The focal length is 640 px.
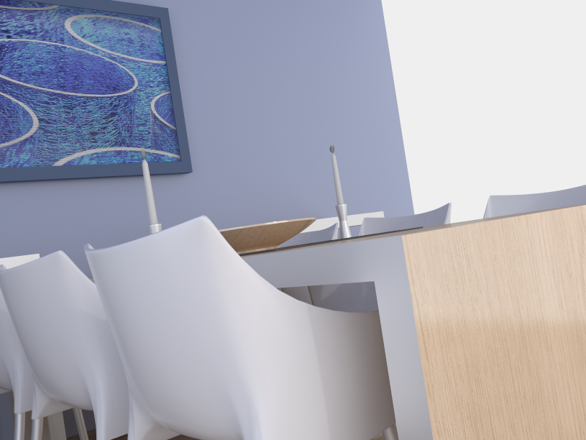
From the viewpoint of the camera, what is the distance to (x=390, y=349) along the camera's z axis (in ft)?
3.31

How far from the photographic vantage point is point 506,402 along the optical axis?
3.61 feet

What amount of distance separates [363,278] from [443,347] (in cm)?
16

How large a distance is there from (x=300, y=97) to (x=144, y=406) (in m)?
3.18

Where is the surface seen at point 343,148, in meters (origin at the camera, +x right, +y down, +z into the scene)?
(0.34, -0.48, 4.34)

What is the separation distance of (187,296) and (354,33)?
12.9 ft

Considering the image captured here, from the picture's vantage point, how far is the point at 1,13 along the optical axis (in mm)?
2878

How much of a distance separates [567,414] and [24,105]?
258cm

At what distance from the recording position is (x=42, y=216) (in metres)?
2.94

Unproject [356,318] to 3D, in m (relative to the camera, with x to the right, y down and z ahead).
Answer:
(0.11, 0.17, 1.11)

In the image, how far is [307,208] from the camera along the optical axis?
4057mm

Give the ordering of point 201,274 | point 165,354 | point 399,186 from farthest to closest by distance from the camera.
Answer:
point 399,186 → point 165,354 → point 201,274

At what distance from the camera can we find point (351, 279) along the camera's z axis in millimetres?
1059

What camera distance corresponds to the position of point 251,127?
3841mm

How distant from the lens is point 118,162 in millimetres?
3161

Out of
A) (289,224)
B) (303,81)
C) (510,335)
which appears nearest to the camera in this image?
(510,335)

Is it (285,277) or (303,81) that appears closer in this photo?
(285,277)

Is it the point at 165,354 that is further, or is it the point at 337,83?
the point at 337,83

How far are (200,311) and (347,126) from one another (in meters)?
3.55

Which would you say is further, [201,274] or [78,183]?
[78,183]

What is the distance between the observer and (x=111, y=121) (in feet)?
10.4

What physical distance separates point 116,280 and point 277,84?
123 inches

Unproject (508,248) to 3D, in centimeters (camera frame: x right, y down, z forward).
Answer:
(39, 5, 116)
